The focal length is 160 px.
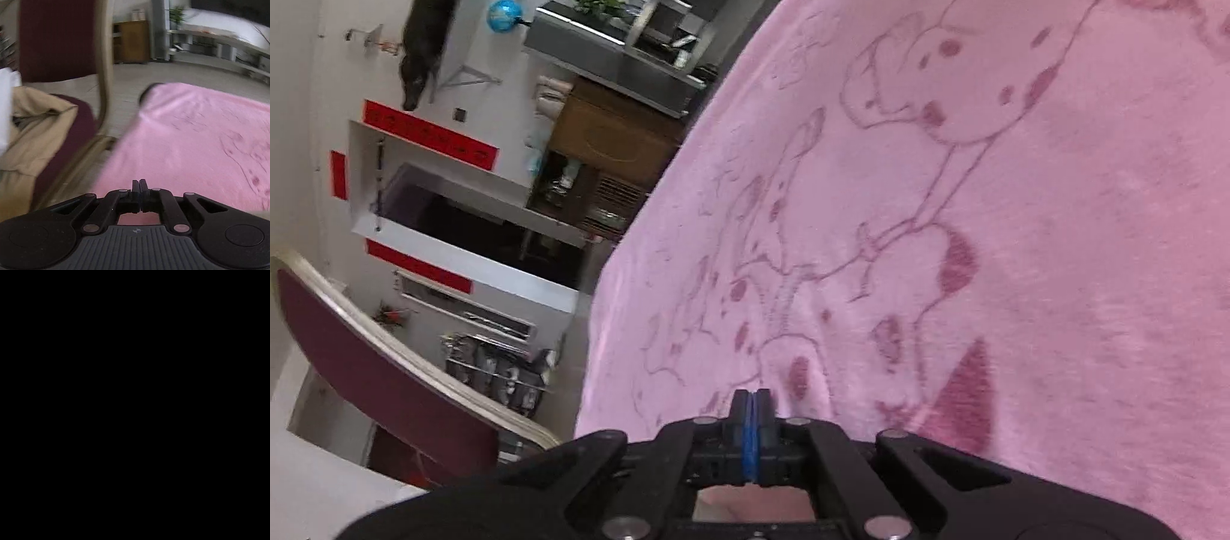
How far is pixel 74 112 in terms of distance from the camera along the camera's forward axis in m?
0.20

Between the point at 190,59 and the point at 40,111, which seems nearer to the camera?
the point at 40,111

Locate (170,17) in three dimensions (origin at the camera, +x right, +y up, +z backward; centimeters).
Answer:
(44.7, 155.8, -157.3)

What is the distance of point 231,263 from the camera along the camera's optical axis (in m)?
0.03

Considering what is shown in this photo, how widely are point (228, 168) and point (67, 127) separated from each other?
22.5cm

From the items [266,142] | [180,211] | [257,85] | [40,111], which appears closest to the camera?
[180,211]

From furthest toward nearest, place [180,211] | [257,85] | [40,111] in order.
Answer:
[257,85] > [40,111] > [180,211]

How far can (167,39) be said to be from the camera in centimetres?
171.6

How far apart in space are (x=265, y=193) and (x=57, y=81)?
437 millimetres

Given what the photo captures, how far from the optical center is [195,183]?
175 millimetres

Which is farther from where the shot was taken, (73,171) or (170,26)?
(170,26)

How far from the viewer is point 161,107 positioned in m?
0.31

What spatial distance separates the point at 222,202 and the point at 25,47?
1.769ft

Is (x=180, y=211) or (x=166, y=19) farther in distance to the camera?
(x=166, y=19)

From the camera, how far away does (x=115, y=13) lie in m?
1.81

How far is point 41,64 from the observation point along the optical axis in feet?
0.97

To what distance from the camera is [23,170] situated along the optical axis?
130mm

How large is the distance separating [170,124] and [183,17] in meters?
2.12

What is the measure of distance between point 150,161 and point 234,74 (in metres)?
2.13

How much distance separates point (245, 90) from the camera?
1286 millimetres

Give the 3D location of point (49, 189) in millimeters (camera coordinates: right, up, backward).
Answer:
(-100, -61, -152)

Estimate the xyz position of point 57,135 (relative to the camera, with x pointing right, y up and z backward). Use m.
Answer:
(-0.094, 0.000, -0.170)

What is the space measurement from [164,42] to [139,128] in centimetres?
196.8
